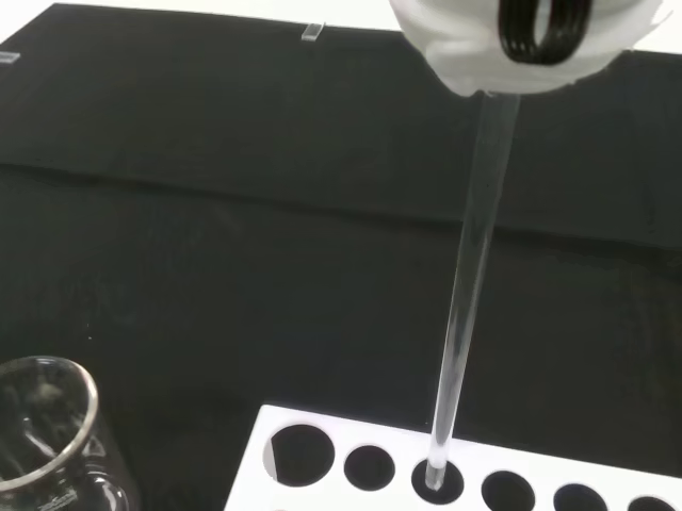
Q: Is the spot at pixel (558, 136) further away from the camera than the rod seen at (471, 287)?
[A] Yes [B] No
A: [A] Yes
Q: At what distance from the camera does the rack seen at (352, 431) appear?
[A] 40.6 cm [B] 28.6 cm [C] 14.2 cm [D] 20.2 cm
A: [B] 28.6 cm
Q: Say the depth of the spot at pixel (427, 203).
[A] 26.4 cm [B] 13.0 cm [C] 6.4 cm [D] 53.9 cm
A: [D] 53.9 cm
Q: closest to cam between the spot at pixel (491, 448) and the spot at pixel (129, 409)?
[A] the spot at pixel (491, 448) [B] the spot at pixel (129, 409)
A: [A] the spot at pixel (491, 448)
